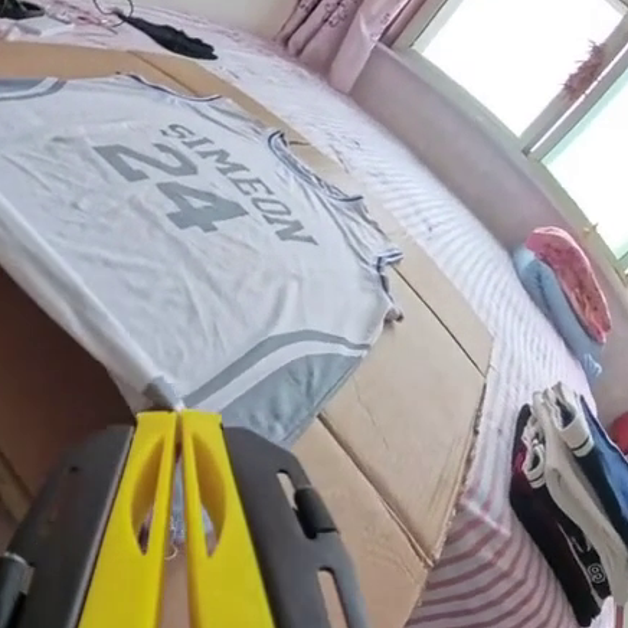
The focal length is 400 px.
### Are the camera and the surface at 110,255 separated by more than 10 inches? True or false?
True.

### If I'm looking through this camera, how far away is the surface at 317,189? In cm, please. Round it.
104 centimetres.

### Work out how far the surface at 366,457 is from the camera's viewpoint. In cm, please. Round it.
51 centimetres.

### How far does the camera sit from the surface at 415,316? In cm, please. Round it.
91 centimetres.

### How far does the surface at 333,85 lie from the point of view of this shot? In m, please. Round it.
2.89 metres.

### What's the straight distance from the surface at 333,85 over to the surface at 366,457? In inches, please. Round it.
119 inches.

